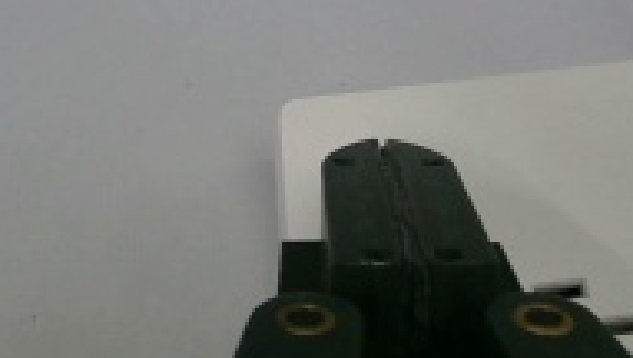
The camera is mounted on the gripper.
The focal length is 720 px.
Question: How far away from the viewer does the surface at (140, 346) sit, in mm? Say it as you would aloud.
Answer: one hundred thirty-seven millimetres

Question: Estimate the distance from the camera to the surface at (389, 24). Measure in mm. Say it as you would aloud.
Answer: one hundred sixty-nine millimetres

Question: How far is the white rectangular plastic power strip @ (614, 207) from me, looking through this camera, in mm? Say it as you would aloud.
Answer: one hundred seventeen millimetres

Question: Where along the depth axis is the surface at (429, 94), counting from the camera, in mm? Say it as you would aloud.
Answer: one hundred thirty millimetres

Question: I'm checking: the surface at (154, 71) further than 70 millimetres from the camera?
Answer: yep

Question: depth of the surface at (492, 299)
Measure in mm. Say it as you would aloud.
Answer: seventy-five millimetres

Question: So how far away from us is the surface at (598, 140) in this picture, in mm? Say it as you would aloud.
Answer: one hundred twenty-three millimetres

